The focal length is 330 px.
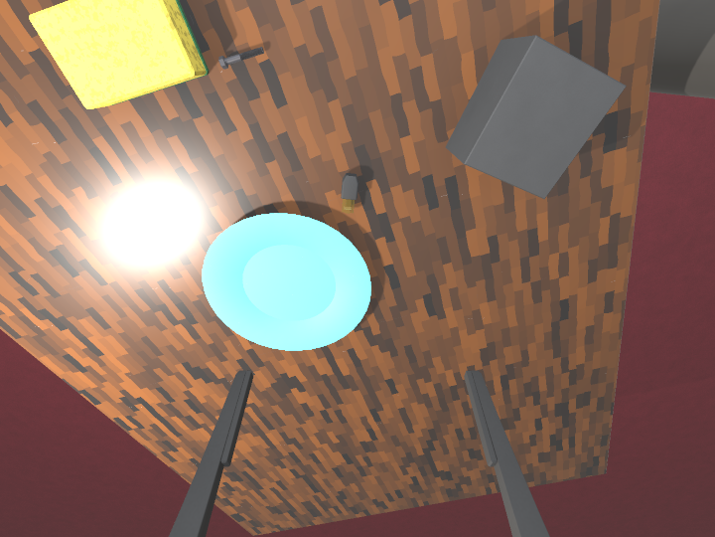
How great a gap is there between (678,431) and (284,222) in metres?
2.79

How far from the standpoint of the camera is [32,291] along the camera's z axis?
1.264 ft

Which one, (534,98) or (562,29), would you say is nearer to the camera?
(534,98)

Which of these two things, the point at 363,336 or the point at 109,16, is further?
the point at 363,336

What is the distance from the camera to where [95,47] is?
0.774 feet

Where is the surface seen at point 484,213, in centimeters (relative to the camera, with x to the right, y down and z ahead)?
(13.1, -5.7, 34.4)

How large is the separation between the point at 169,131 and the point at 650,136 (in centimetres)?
142.0

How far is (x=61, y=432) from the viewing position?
6.174 ft

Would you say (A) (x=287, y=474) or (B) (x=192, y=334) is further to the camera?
(A) (x=287, y=474)

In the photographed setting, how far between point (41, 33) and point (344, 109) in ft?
0.71

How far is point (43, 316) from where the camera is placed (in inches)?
15.94

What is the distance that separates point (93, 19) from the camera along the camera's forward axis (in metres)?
0.23

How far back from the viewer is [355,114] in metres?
0.29

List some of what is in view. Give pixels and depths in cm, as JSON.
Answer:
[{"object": "bolt", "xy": [239, 57], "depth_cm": 26.3}, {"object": "plug", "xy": [349, 192], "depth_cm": 31.5}, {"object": "plate", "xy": [286, 281], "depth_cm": 38.0}, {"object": "sponge", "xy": [120, 47], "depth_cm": 23.6}, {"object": "box", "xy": [531, 113], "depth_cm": 23.9}]

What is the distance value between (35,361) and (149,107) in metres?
1.96

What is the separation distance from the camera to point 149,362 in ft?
1.48

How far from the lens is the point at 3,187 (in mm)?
320

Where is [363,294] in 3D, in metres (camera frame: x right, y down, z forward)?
(0.007, 0.030, 0.380)
